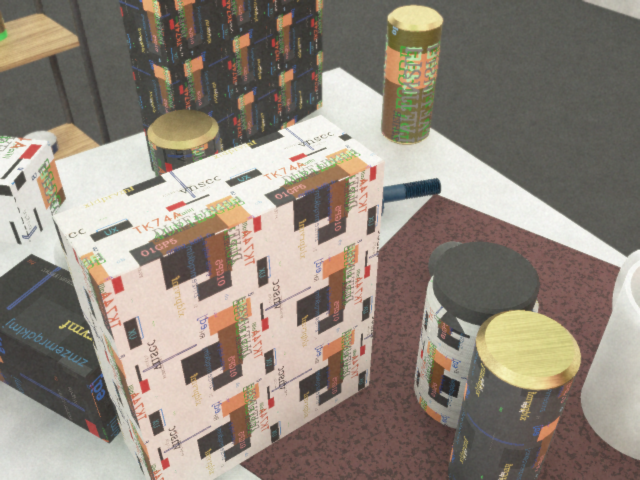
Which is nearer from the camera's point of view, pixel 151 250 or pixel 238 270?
pixel 151 250

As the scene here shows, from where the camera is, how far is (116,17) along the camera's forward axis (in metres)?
3.076

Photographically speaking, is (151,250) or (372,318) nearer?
(151,250)

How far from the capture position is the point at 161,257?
0.320 m

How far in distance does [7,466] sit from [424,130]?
19.56 inches

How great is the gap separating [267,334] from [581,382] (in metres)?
0.249

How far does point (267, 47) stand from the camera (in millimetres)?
689

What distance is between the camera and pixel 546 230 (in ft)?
2.104

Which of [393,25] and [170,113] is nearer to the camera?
[170,113]

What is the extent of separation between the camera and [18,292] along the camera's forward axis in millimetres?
481

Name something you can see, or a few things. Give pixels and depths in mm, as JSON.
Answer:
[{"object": "can", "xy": [410, 73], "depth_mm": 689}, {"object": "jar", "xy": [459, 314], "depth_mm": 410}]

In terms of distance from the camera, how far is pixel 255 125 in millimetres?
726

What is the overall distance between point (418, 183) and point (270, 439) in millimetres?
287

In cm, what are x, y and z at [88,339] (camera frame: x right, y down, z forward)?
(-14.8, 6.4, 44.9)

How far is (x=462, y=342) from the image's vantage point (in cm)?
41.8

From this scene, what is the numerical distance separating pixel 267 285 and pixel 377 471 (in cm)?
16.2

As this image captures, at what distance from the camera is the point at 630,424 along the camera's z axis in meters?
0.447

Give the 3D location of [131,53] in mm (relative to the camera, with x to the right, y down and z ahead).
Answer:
(-168, -166, 626)
